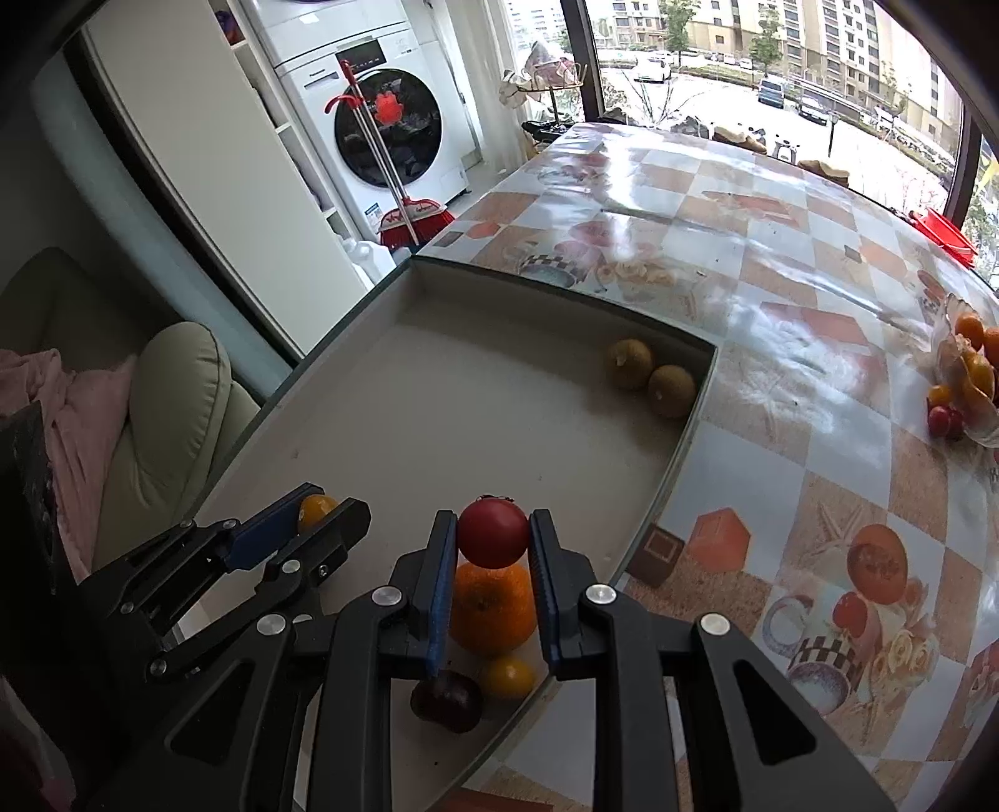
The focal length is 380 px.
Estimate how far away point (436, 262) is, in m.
0.24
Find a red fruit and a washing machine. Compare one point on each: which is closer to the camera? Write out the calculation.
Red fruit: pixel (494, 531), depth ≈ 11.1 cm
Washing machine: pixel (418, 113), depth ≈ 107.8 cm
Comparison: 11.1 < 107.8
Closer to the camera: red fruit
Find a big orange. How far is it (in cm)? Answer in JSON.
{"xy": [494, 618], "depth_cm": 12.3}
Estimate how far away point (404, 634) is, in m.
0.07
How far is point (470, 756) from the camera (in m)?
0.12
